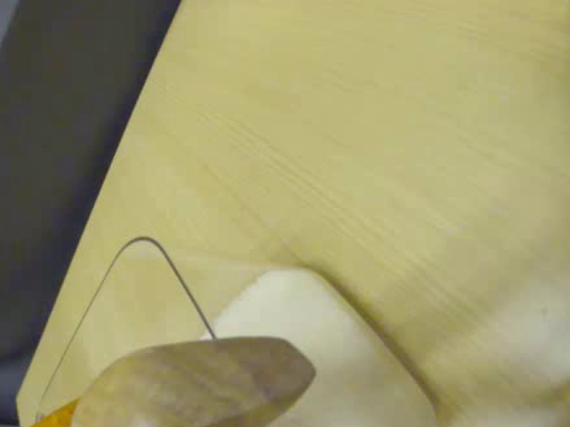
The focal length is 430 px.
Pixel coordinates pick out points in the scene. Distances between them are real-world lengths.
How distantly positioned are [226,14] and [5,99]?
0.845ft

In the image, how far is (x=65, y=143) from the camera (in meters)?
0.457

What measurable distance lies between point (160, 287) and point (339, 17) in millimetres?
309

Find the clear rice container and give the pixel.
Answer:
(348,390)

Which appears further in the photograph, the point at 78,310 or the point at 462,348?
the point at 78,310

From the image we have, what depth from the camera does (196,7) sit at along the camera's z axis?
0.432 metres

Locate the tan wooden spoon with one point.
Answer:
(179, 409)

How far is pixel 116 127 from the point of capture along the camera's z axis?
48.7 cm

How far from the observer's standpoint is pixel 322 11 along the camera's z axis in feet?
1.013

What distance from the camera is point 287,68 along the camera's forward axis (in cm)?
32.7

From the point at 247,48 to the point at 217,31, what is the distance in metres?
0.062

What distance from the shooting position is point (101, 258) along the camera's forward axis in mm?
479

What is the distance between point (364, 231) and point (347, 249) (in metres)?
0.017

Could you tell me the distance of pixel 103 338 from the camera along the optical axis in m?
0.438

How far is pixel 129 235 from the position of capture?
44.4 centimetres

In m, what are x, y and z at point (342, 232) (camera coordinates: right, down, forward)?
(0.036, 0.013, 0.268)

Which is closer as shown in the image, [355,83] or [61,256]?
[355,83]

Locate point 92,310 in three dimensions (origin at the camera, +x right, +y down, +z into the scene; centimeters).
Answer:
(-22.9, 13.6, 47.0)

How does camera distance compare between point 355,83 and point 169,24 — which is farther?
point 169,24
